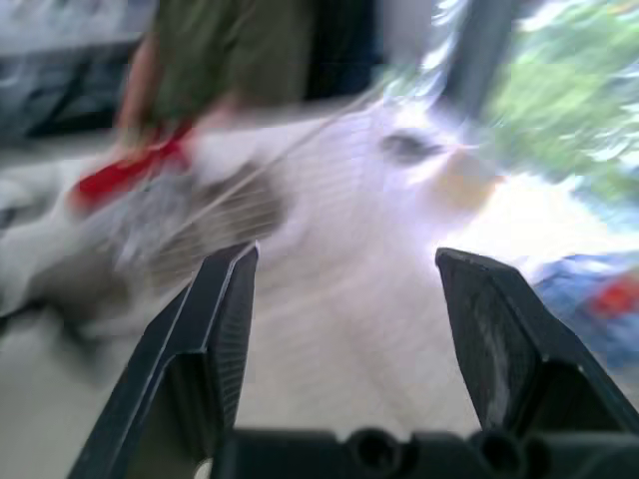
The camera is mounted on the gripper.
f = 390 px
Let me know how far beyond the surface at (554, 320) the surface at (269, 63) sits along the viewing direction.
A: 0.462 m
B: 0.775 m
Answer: B
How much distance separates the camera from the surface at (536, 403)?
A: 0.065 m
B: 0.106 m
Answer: A
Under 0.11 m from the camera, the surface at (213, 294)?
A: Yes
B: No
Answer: A
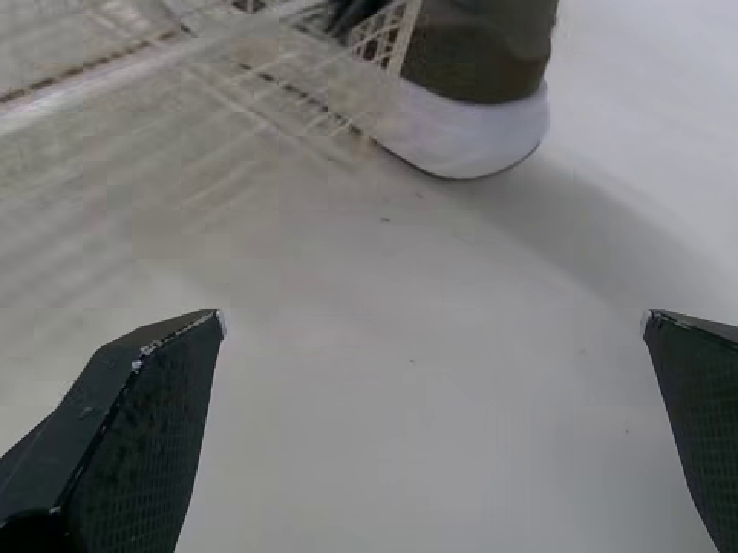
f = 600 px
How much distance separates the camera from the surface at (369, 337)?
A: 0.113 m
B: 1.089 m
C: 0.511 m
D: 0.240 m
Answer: D
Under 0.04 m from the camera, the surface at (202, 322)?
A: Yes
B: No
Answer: B
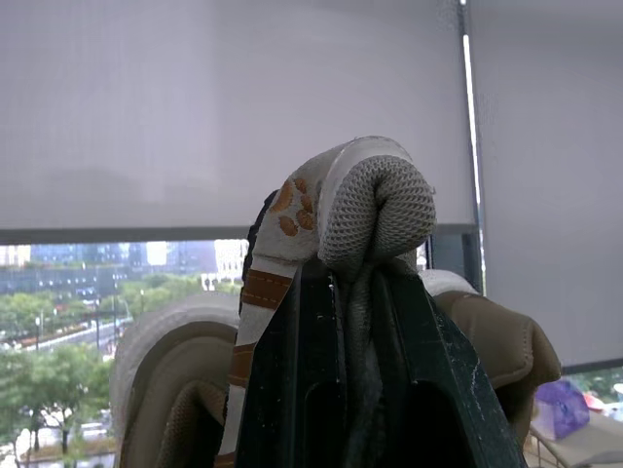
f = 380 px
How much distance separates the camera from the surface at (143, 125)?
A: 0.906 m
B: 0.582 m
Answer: A
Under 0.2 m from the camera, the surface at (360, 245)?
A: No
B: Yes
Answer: B
